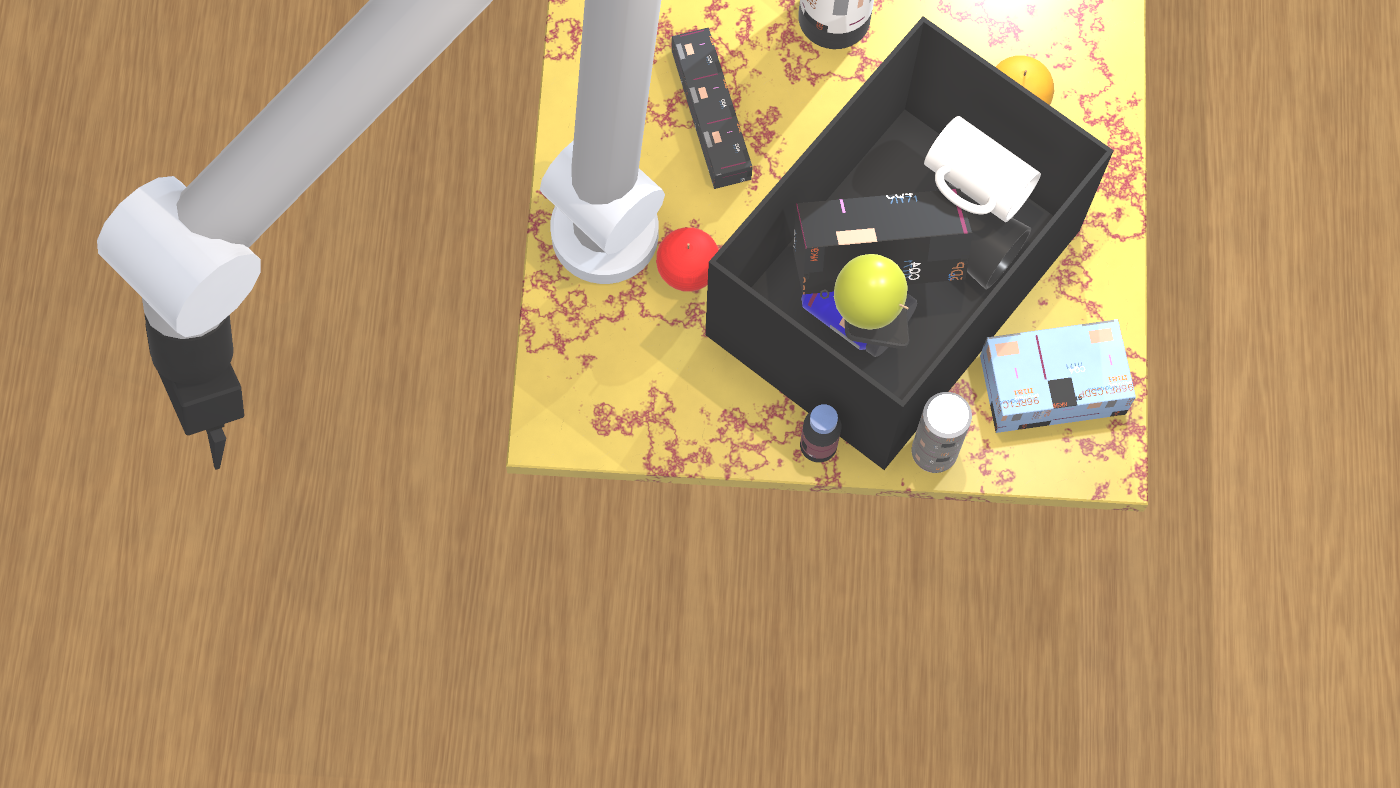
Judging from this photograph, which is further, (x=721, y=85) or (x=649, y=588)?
(x=649, y=588)

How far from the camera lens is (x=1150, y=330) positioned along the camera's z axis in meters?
3.62

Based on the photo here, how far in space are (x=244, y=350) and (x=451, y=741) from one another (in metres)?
0.70

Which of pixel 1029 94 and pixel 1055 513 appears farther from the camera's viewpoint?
pixel 1055 513

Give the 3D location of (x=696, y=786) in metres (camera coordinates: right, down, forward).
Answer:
(-0.005, 0.571, 3.380)

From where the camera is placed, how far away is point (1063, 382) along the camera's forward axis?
102.52 inches

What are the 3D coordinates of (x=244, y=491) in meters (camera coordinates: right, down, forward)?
(-0.689, 0.148, 3.518)

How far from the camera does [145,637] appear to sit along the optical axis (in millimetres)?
3441

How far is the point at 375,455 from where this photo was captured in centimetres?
353.9

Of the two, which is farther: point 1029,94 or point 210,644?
point 210,644

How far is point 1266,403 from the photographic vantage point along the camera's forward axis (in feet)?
11.77

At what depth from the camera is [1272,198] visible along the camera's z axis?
3.70 m

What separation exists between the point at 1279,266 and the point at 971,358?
1.19 m

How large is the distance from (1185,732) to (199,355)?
185.2cm

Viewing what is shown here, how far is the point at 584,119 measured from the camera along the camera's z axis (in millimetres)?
2415

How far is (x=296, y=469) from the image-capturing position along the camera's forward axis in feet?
11.58

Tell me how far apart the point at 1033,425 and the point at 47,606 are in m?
1.60
